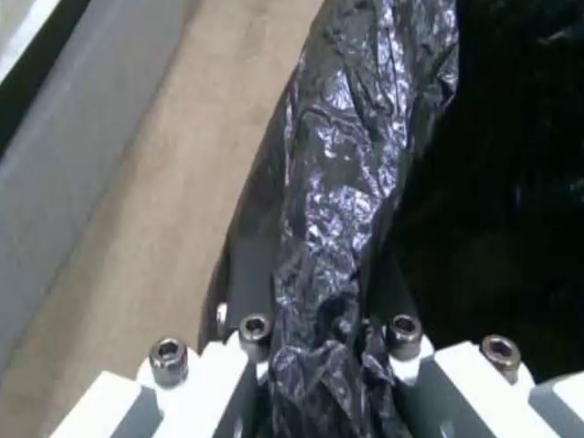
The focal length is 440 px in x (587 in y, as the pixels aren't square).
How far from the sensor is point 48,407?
517 millimetres

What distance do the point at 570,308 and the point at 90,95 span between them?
0.577 meters

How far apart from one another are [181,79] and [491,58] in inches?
27.79

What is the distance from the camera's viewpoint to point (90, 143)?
1.994 ft

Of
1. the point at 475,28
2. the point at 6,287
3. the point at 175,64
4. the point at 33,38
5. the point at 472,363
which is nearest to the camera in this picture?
the point at 472,363

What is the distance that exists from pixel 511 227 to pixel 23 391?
560 millimetres

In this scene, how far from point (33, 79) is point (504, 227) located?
498mm

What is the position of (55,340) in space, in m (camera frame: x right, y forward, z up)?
(-0.311, 0.558, -0.120)

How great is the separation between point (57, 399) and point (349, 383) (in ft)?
1.787

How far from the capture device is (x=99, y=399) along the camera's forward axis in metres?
0.085

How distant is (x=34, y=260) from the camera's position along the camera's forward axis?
21.33 inches

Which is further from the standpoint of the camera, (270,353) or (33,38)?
(33,38)

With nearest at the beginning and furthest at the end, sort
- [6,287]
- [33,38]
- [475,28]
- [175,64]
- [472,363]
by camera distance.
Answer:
[472,363] < [475,28] < [33,38] < [6,287] < [175,64]

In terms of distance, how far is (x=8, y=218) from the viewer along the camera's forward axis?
47.9 centimetres

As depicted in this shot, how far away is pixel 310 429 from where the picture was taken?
9.0cm

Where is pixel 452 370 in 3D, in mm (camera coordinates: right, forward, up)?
(31, 88, -22)

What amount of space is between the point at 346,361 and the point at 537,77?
0.142 m

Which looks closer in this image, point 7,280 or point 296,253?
point 296,253

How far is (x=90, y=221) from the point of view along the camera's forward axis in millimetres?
649

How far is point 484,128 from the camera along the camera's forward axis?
194 millimetres

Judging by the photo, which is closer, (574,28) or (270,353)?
(270,353)

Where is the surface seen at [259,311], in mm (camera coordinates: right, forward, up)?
(-8, 107, -17)

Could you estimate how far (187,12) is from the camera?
903 mm
